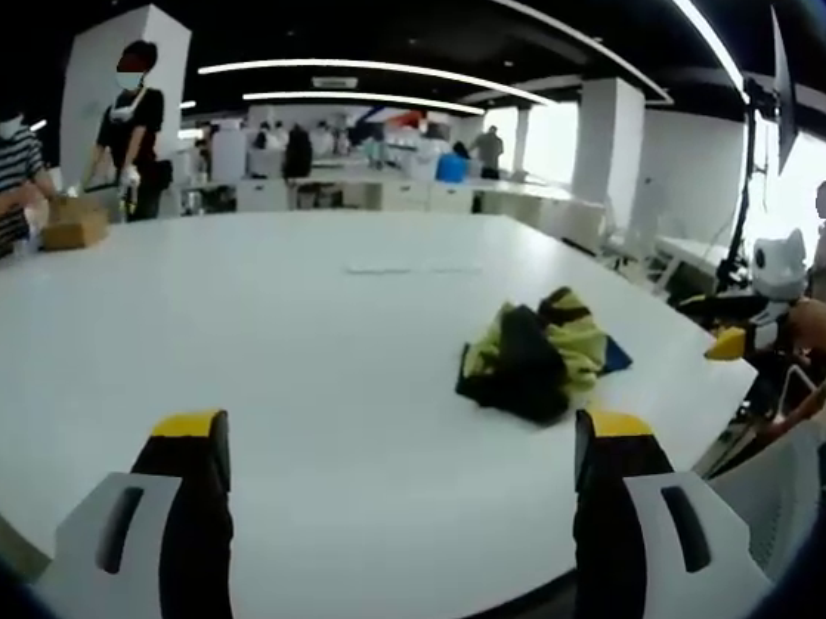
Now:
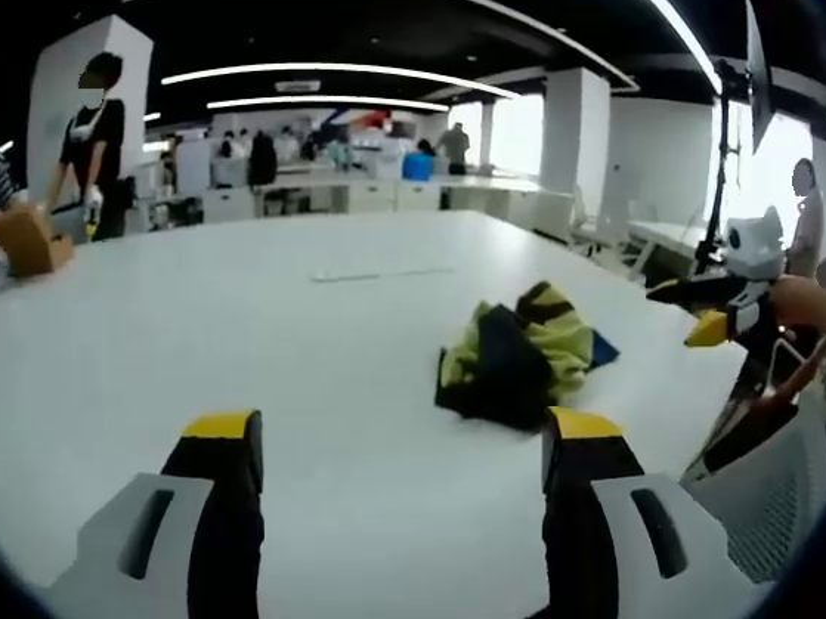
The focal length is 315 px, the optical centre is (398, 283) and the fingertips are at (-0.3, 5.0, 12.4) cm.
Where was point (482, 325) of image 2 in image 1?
[505, 324]
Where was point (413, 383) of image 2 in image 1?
[433, 374]
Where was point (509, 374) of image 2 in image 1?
[526, 370]
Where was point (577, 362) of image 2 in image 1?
[589, 364]
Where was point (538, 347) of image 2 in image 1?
[555, 347]
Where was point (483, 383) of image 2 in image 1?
[503, 376]
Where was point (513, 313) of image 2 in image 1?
[535, 314]
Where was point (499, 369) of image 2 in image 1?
[518, 365]
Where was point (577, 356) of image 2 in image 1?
[589, 358]
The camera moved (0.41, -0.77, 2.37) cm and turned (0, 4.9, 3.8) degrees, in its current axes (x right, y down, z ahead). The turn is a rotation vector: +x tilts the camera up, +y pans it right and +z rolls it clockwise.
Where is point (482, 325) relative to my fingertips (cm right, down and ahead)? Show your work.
Match in image 1: (505, 324)
Lens distortion: small
Without the rotation = (505, 324) rotated by (0, -4.9, -3.8) degrees = (478, 317)
Shift in y = 317 − 325 = -8 px, too small to triangulate
Depth by eye ≈ 34.2 cm
Right of the camera ≈ 9.4 cm
Down from the camera ≈ 4.8 cm
From the fingertips = (right, down, depth) − fingertips = (9.4, 4.8, 34.2) − (-0.3, 5.0, 12.4) = (9.7, -0.2, 21.8) cm
Is that point where the fingertips would close? no
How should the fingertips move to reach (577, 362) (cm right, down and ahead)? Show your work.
Match in image 1: (589, 364)
Lens distortion: too large to triangulate
Depth by eye ≈ 28.1 cm
Right of the camera ≈ 18.5 cm
Down from the camera ≈ 8.3 cm
From the fingertips = (right, down, depth) − fingertips = (18.5, 8.3, 28.1) − (-0.3, 5.0, 12.4) = (18.8, 3.3, 15.7) cm
Is that point where the fingertips would close? no
